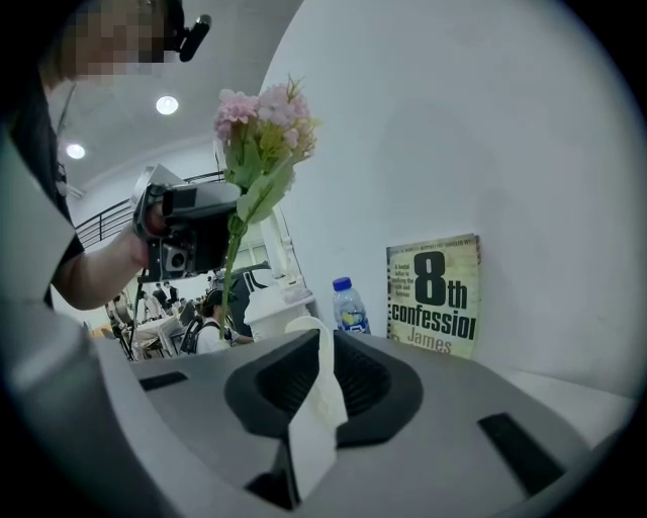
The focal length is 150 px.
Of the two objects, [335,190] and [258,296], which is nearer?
[335,190]

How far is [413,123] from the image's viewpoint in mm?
198

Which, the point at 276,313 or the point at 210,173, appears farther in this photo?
the point at 210,173

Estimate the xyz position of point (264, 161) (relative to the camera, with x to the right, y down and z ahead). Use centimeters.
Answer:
(-5.7, -8.5, 12.2)

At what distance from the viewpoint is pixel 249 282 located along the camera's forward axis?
1.791 m

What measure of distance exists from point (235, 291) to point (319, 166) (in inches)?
72.60

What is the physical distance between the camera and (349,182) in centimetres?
39.7

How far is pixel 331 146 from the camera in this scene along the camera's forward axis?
41.7cm

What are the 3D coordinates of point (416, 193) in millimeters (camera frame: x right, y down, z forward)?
(166, -110, 245)

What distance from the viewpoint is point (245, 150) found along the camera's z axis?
11.9cm

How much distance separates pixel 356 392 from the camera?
72 millimetres

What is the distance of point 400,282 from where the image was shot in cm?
27.5

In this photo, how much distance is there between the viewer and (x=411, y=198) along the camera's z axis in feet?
0.838

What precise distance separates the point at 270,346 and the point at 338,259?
0.484 m

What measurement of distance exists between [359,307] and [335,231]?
293 millimetres

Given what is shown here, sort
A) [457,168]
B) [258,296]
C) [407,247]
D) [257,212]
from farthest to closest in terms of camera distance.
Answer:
1. [258,296]
2. [407,247]
3. [457,168]
4. [257,212]

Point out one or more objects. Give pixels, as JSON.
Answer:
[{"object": "white vase", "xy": [311, 405]}]

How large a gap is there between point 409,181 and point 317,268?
587mm
